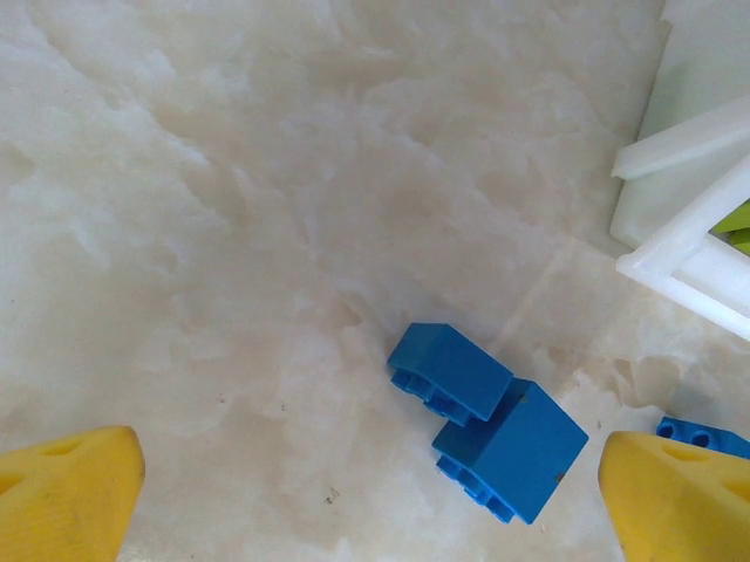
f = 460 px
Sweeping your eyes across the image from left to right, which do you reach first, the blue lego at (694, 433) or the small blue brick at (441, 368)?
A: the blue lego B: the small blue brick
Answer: B
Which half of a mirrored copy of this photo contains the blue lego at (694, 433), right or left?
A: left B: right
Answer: A
